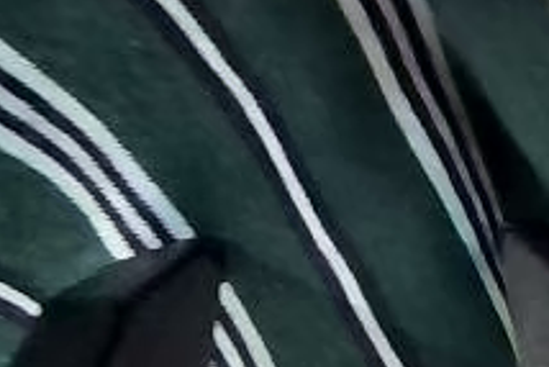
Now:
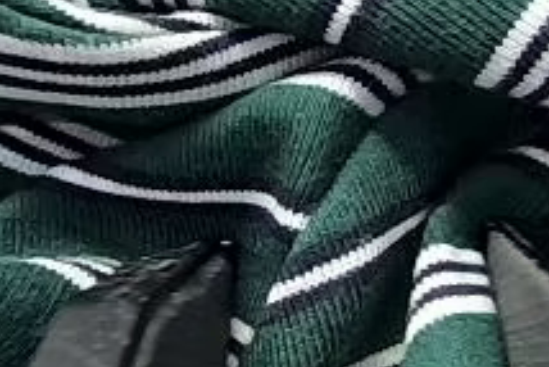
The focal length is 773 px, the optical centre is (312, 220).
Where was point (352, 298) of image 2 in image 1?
moved
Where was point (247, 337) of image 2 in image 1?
moved
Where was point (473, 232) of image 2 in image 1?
moved
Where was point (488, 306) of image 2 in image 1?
moved
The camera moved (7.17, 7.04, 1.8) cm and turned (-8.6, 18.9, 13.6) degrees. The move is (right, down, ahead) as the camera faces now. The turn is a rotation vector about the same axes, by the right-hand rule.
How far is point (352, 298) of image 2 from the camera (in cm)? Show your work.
In image 1: it moved, so can't triangulate
Depth by eye ≈ 9.1 cm
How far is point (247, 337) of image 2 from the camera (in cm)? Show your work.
In image 1: it moved, so can't triangulate
Depth by eye ≈ 9.2 cm
